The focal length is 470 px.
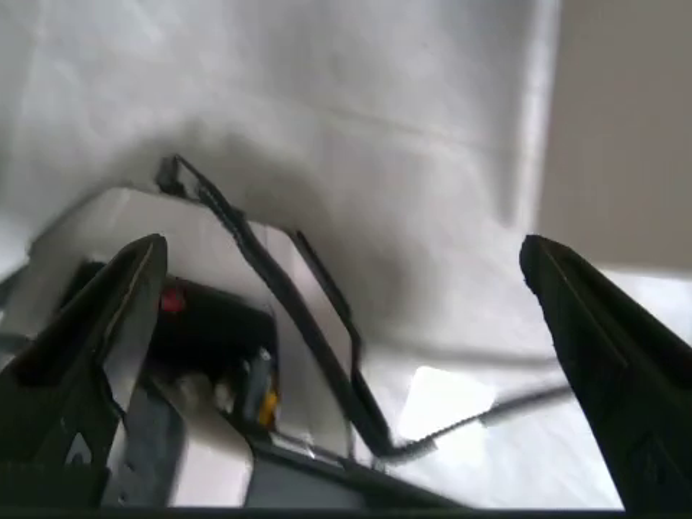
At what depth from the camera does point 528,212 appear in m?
0.756

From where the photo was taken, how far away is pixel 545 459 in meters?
0.781

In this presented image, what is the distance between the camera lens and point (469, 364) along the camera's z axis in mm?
779

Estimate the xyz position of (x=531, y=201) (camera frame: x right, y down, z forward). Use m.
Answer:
(0.287, -0.091, 0.757)

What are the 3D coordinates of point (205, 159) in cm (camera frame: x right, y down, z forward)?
(-24.1, -17.2, 79.1)

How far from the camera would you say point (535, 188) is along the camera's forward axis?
75.6 cm

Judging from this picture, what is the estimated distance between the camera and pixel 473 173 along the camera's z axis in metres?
0.758

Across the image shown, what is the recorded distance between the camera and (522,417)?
77.7 cm

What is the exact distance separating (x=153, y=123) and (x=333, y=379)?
1.808ft

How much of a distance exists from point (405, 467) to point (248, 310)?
435 millimetres

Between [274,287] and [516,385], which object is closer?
[274,287]

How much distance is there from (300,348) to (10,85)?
28.15 inches

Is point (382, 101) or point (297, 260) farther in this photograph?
point (382, 101)

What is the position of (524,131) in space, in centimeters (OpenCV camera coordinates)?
(27.3, -19.8, 74.9)

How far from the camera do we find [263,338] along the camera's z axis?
1.812 ft

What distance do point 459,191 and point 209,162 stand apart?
1.363 feet

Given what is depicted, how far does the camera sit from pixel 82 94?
2.631 feet

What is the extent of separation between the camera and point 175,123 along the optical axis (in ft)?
2.599

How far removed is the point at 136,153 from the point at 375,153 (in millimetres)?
415

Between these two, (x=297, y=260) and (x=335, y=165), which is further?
(x=335, y=165)

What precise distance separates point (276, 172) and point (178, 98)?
215mm
